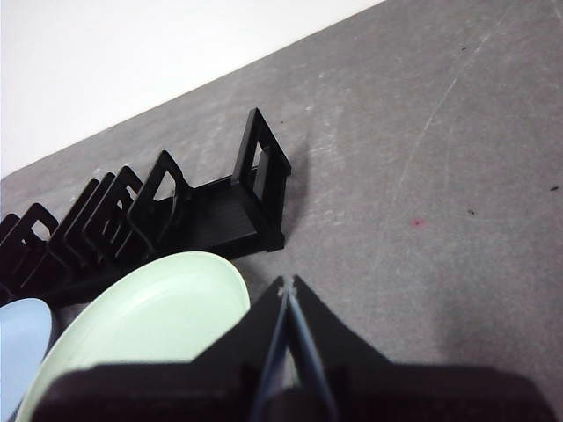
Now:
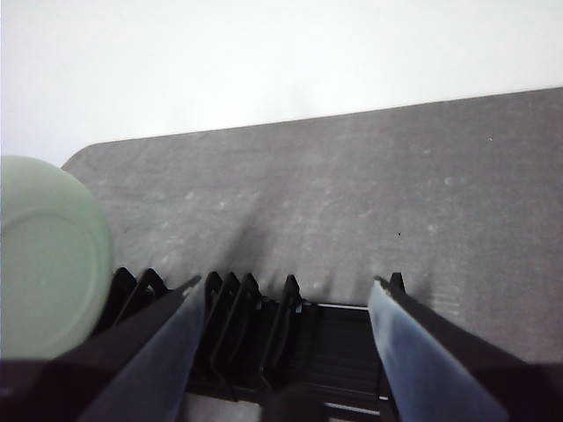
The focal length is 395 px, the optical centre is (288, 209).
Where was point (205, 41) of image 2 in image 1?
[89, 30]
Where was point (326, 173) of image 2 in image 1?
[220, 110]
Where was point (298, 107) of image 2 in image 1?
[194, 76]
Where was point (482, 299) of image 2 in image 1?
[351, 133]
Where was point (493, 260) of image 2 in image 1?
[360, 106]
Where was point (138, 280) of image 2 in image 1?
[22, 216]
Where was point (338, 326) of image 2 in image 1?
[226, 198]
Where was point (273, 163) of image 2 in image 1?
[173, 121]
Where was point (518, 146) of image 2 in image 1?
[377, 33]
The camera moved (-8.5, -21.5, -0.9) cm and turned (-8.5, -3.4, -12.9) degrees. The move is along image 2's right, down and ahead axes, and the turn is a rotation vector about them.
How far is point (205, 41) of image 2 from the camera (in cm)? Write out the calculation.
Same point in image 1: (89, 30)
Lens distortion: small
Without the rotation = (89, 30) rotated by (8.5, 3.4, 12.9) degrees = (155, -82)
Shift in y = -82 - 41 = -123 px
Pixels from centre = -82 - 209 = -291 px
Depth = (focal length * move down - pixels from centre * move ahead) / shift = (395 * (-21.5) - (-291) * (-0.9)) / (-123) = (-8492.5 - 261.9) / (-123) = -8754.4 / (-123) = 71.2 cm
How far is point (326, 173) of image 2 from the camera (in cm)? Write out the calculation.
Same point in image 1: (220, 110)
Lens distortion: small
Without the rotation = (220, 110) rotated by (8.5, 3.4, 12.9) degrees = (272, 35)
Shift in y = 35 - 173 = -138 px
Pixels from centre = 35 - 209 = -174 px
Depth = (focal length * move down - pixels from centre * move ahead) / shift = (395 * (-21.5) - (-174) * (-0.9)) / (-138) = (-8492.5 - 156.6) / (-138) = -8649.1 / (-138) = 62.7 cm
